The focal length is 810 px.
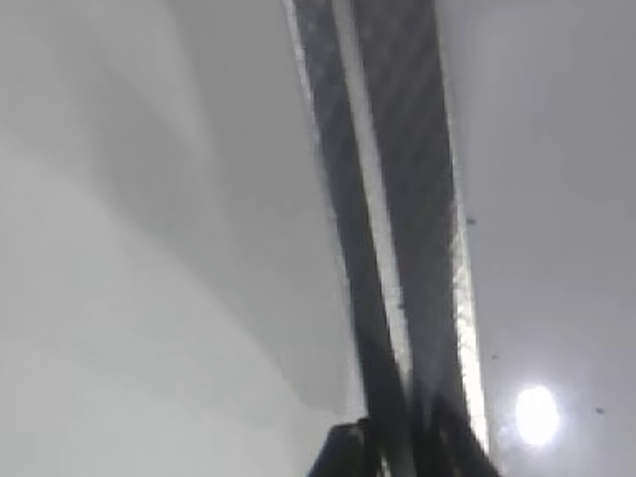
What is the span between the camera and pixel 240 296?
12.7 centimetres

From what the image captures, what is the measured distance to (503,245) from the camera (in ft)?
0.391

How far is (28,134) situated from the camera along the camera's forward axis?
11.7 cm

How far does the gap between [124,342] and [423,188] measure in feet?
0.178

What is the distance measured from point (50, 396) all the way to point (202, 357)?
27 mm

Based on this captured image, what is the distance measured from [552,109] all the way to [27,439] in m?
0.101

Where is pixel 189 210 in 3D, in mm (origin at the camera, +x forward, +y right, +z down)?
(121, -19, -4)

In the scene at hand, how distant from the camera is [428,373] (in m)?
0.123

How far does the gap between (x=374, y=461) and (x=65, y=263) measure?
2.21 inches

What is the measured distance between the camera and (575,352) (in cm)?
12.8

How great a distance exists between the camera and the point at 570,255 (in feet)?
0.390

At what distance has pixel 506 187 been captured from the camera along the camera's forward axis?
0.375ft

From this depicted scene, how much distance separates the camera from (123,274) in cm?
12.6

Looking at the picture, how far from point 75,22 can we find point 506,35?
0.056m

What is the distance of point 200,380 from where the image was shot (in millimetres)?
134

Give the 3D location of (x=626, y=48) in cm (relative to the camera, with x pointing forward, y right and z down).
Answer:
(10.4, 4.0, -2.5)

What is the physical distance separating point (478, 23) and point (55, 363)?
8.4 cm

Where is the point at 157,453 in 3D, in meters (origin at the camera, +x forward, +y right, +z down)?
(0.142, -0.027, 0.037)
